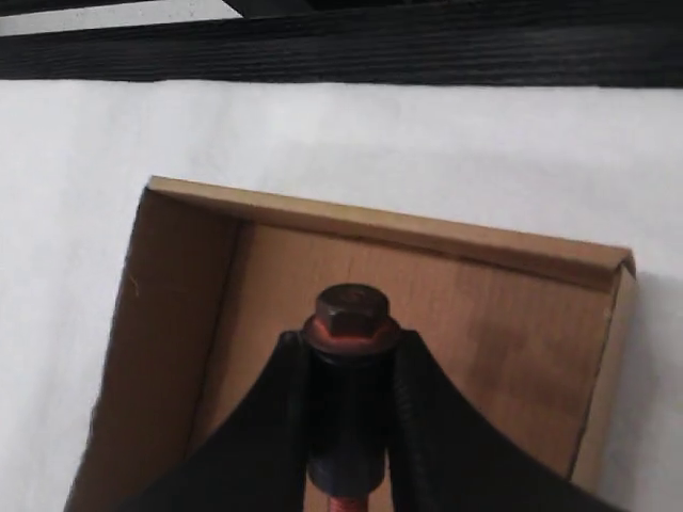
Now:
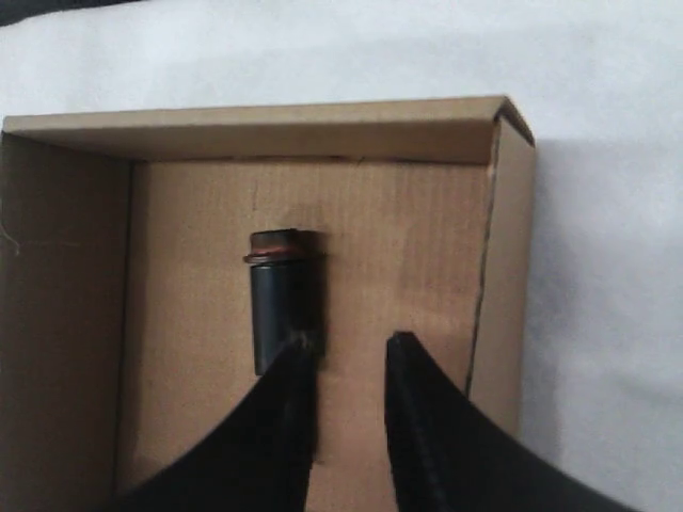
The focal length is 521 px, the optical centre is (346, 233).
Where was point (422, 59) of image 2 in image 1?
[530, 177]
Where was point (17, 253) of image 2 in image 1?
[137, 294]
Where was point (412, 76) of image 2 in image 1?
[518, 190]
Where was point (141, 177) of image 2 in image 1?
[246, 237]
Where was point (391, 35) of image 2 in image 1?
[502, 151]
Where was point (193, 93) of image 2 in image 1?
[308, 170]
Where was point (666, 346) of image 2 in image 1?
out of view
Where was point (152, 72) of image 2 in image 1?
[273, 145]
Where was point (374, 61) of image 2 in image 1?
[483, 171]
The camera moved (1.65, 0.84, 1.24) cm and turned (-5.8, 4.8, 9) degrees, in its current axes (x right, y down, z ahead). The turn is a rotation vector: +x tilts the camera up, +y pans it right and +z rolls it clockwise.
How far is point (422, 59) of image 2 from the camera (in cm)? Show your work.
Match in image 1: (530, 177)
Lens distortion: small
With the camera's turn undone = (530, 177) rotated by (5.8, -4.8, -9) degrees = (470, 100)
Parallax in x = 470 - 422 = 48 px
Pixels from centre = 470 - 346 = 124 px
Depth = (focal length · move right - pixels from centre · move ahead) / parallax = (521 · 1.65 - 124 · 1.24) / 48 = (859.65 - 153.76) / 48 = 705.89 / 48 = 14.7 cm
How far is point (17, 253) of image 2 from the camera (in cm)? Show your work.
Match in image 1: (137, 294)
Lens distortion: small
With the camera's turn undone = (137, 294) rotated by (5.8, -4.8, -9) degrees = (96, 279)
Parallax in x = 96 - 17 = 79 px
Pixels from centre = 96 - 346 = -250 px
Depth = (focal length · move right - pixels from centre · move ahead) / parallax = (521 · 1.65 - (-250) · 1.24) / 79 = (859.65 - (-310)) / 79 = 1169.65 / 79 = 14.8 cm
